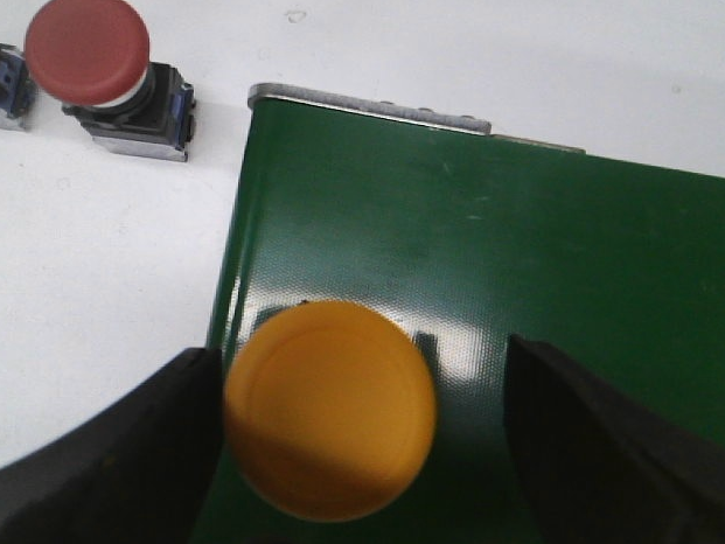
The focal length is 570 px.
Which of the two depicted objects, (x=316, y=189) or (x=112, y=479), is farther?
(x=316, y=189)

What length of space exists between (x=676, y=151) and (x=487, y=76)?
0.094 m

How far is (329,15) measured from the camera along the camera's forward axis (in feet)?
0.859

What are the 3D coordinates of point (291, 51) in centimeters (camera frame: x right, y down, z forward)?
(-3.3, -10.0, 25.9)

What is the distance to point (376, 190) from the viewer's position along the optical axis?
18.4cm

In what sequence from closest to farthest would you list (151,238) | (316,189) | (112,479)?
(112,479) → (316,189) → (151,238)

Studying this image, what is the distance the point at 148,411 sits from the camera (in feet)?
0.295

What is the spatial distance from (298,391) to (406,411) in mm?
22

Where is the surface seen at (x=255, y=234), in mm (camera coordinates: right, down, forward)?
(-34, -12, 181)

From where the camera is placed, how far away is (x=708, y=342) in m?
0.185

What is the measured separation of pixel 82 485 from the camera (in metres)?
0.071

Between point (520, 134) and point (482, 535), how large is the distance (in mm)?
169

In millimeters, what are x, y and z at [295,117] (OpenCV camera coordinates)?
(-22, -50, 184)

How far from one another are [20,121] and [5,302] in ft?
0.249

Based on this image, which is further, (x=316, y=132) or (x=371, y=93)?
(x=371, y=93)

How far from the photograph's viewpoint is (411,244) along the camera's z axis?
183mm

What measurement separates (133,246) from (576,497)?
0.678 ft

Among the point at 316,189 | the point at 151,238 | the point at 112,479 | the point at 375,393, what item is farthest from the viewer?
the point at 151,238

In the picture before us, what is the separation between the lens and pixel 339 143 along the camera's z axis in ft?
0.605

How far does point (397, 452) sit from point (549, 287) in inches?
3.65

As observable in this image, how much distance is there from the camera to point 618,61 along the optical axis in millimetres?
267

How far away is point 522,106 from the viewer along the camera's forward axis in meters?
0.262

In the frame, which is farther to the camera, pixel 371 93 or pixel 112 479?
pixel 371 93
